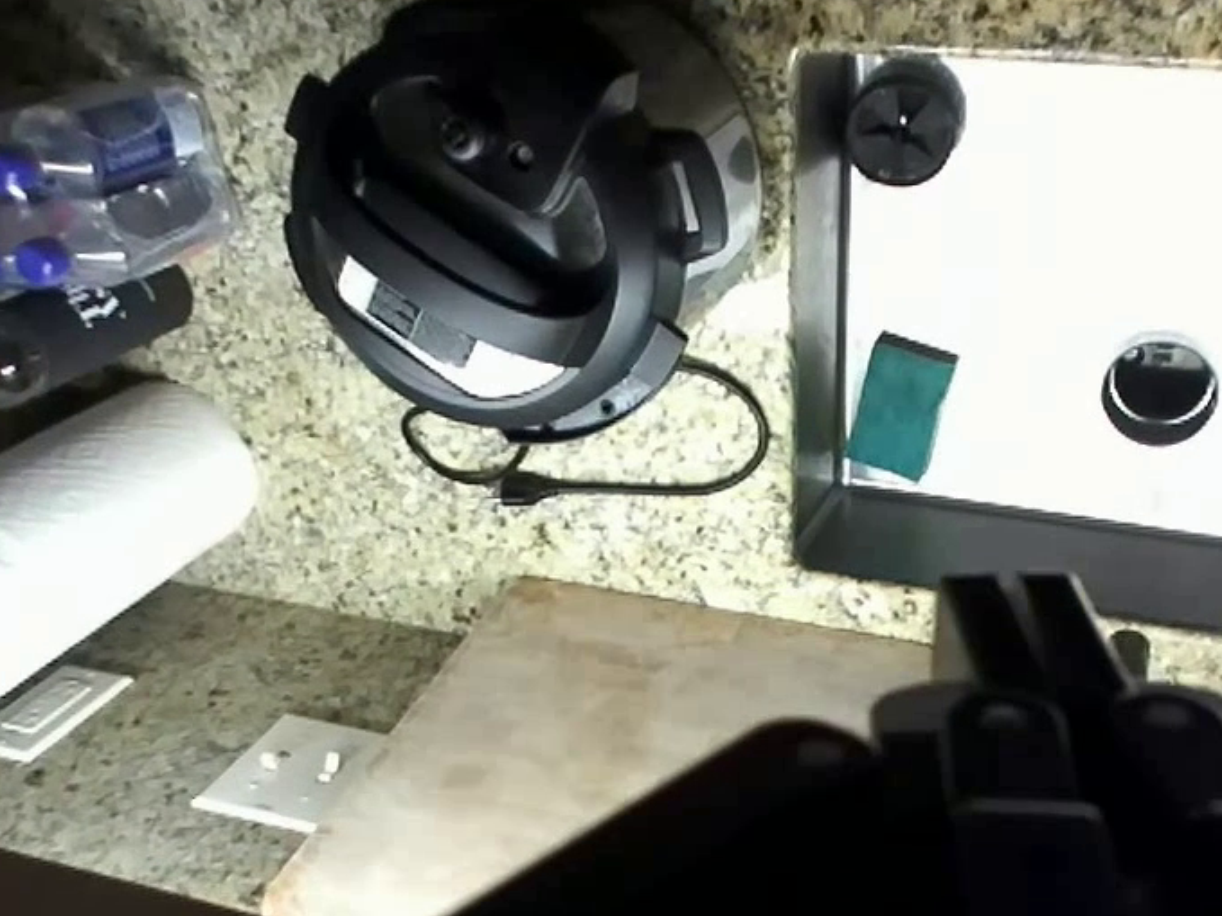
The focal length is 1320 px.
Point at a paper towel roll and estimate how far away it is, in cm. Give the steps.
Position in the image: (4, 565)
Opposite edges: (2, 454), (94, 630)
Span in the image = sqrt((94 - 2)**2 + (630 - 454)**2) = 199 px
Physical span ~ 15.2 cm
Depth = focal length * physical span / span in the image = 1320 * 15.2 / 199 = 100.8 cm
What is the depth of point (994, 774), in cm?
11.8
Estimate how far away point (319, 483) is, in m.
1.155
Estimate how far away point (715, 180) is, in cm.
74.2
